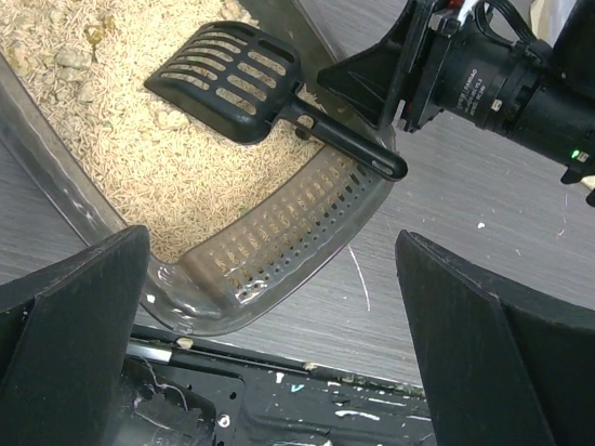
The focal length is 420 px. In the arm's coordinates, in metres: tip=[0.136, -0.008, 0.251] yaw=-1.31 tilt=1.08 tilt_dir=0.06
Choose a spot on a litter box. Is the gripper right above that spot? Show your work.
Litter box: at (245, 270)
Going straight down, the gripper lands at: (179, 246)
Error right in the picture ~ 0.040 m
Error up in the picture ~ -0.018 m
Picture right, in the arm's axes = (cos(yaw), sin(yaw)) = (cos(-1.31), sin(-1.31)) = (0.258, -0.966)
Picture up, in the arm's axes = (-sin(yaw), cos(yaw)) = (0.966, 0.258)
Move = error right * picture right + error up * picture up = 0.040 * (0.258, -0.966) + (-0.018) * (0.966, 0.258) = (-0.007, -0.043) m
New position = tip + move = (0.136, -0.008) + (-0.007, -0.043) = (0.129, -0.051) m
Length of the move = sqrt((-0.007)**2 + (-0.043)**2) = 0.044 m
Lined up (within 0.02 m)? 0.044 >= 0.02, so no
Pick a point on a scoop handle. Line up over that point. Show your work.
Scoop handle: at (314, 121)
Going straight down, the gripper lands at: (179, 246)
Error right in the picture ~ 0.099 m
Error up in the picture ~ 0.105 m
Picture right, in the arm's axes = (cos(yaw), sin(yaw)) = (cos(-1.31), sin(-1.31)) = (0.258, -0.966)
Picture up, in the arm's axes = (-sin(yaw), cos(yaw)) = (0.966, 0.258)
Move = error right * picture right + error up * picture up = 0.099 * (0.258, -0.966) + 0.105 * (0.966, 0.258) = (0.127, -0.069) m
New position = tip + move = (0.136, -0.008) + (0.127, -0.069) = (0.263, -0.077) m
Length of the move = sqrt(0.127**2 + (-0.069)**2) = 0.145 m
Lined up before the move (within 0.02 m)? 0.145 >= 0.02, so no
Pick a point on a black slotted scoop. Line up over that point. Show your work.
Black slotted scoop: at (235, 78)
Going straight down, the gripper lands at: (179, 246)
Error right in the picture ~ 0.030 m
Error up in the picture ~ 0.132 m
Picture right, in the arm's axes = (cos(yaw), sin(yaw)) = (cos(-1.31), sin(-1.31)) = (0.258, -0.966)
Picture up, in the arm's axes = (-sin(yaw), cos(yaw)) = (0.966, 0.258)
Move = error right * picture right + error up * picture up = 0.030 * (0.258, -0.966) + 0.132 * (0.966, 0.258) = (0.135, 0.005) m
New position = tip + move = (0.136, -0.008) + (0.135, 0.005) = (0.271, -0.003) m
Length of the move = sqrt(0.135**2 + 0.005**2) = 0.135 m
Lined up before the move (within 0.02 m)? 0.135 >= 0.02, so no
